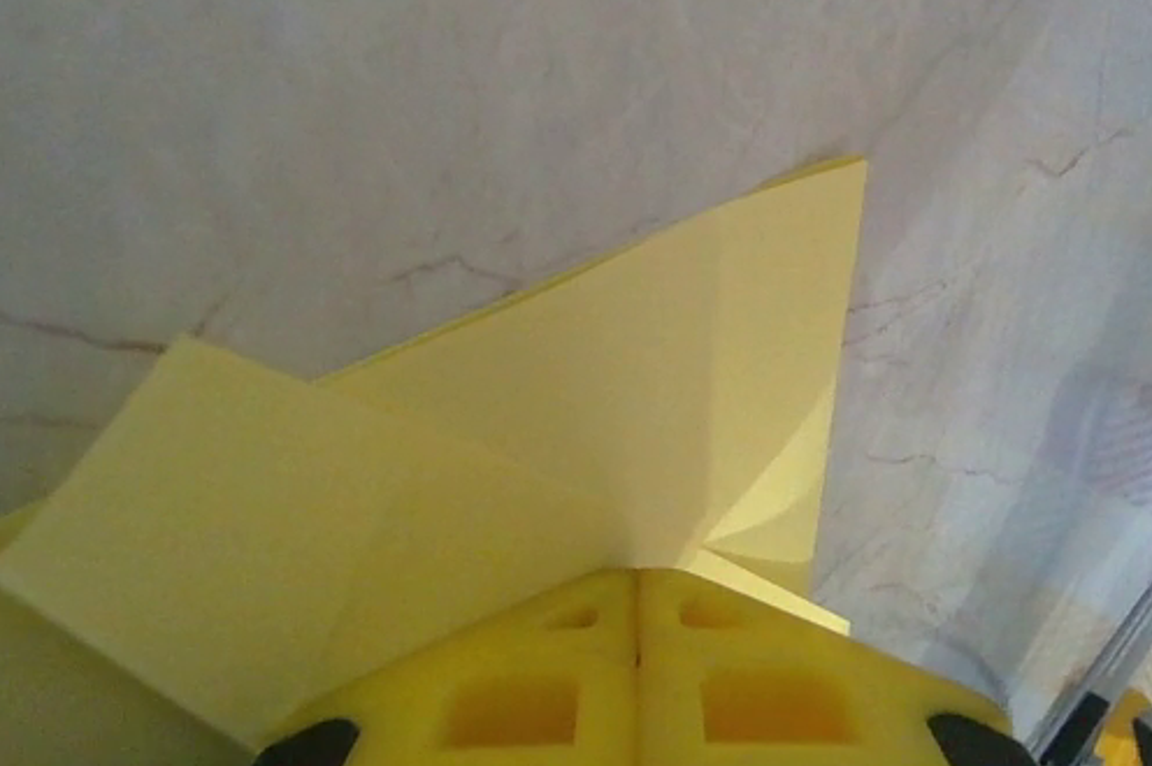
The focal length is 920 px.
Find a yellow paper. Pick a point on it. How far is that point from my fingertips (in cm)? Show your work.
Where the fingertips would meet: at (635, 619), depth ≈ 9.3 cm
Yellow paper: at (261, 537), depth ≈ 5.8 cm
Forward = object depth − fingertip depth = 5.8 − 9.3 = -3.5 cm
Right of the fingertips ≈ -2.4 cm
Down from the fingertips ≈ -1.8 cm
Distance = √(forward² + right² + down²) = √((-3.5)² + (-2.4)² + (-1.8)²) = 4.6 cm
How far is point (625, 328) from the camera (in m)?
0.079
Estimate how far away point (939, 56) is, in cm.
10.8
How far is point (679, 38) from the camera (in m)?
0.073
